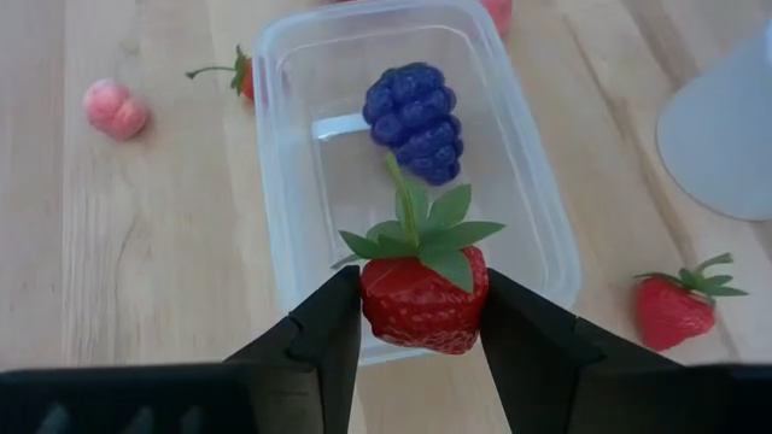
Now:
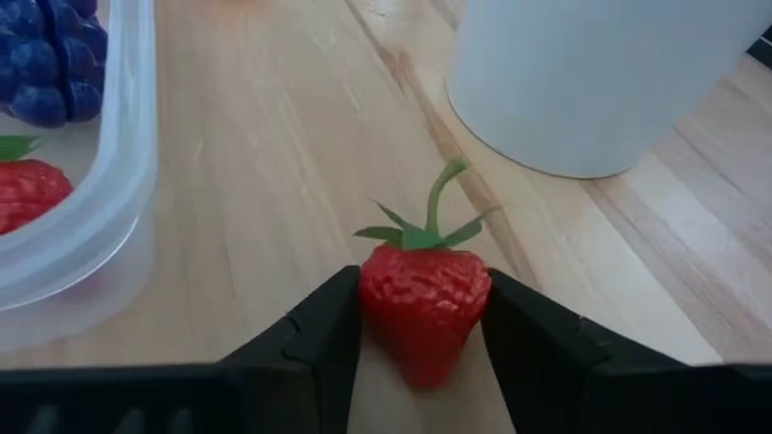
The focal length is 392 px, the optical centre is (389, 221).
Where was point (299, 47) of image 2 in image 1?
[550, 99]
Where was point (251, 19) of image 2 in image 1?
[513, 71]
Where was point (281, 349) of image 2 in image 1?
on the gripper
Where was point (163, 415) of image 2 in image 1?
on the gripper
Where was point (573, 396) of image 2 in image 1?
on the gripper
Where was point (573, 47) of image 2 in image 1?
out of view
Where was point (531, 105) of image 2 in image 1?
[729, 181]
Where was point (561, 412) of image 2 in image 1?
on the gripper
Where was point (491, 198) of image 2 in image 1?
[681, 230]
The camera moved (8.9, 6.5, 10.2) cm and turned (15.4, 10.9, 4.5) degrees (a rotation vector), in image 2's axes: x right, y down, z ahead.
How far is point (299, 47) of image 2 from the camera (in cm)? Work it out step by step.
Match in image 1: (550, 99)
Lens distortion: small
With the camera's turn undone = (550, 99) rotated by (-15.4, -10.9, -4.5) degrees = (458, 204)
Shift in x = 458 - 299 = 159 px
Pixels from centre = 458 - 389 = 69 px
Depth = (focal length × move right - pixels from centre × move ahead) / shift = (392 × 8.9 - 69 × 10.2) / 159 = (3488.8 - 703.8) / 159 = 2785 / 159 = 17.5 cm
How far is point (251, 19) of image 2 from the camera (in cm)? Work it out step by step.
Match in image 1: (513, 71)
Lens distortion: small
With the camera's turn undone = (513, 71) rotated by (-15.4, -10.9, -4.5) degrees = (422, 181)
Shift in x = 422 - 251 = 171 px
Pixels from centre = 422 - 389 = 33 px
Depth = (focal length × move right - pixels from centre × move ahead) / shift = (392 × 8.9 - 33 × 10.2) / 171 = (3488.8 - 336.6) / 171 = 3152.2 / 171 = 18.4 cm
